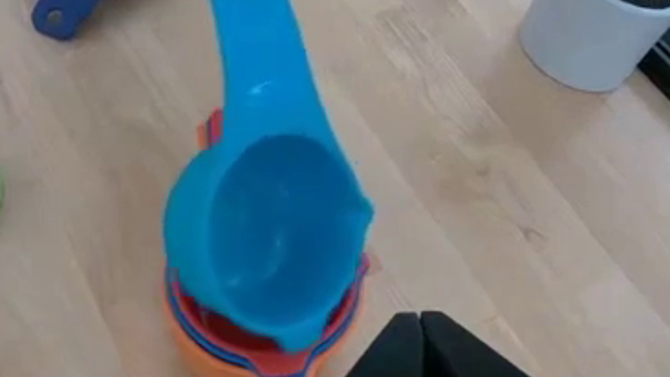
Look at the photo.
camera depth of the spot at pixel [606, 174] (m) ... 0.40
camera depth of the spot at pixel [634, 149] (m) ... 0.42
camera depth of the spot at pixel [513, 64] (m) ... 0.44
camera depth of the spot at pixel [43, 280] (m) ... 0.28
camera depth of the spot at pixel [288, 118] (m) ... 0.20
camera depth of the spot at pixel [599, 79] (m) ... 0.44
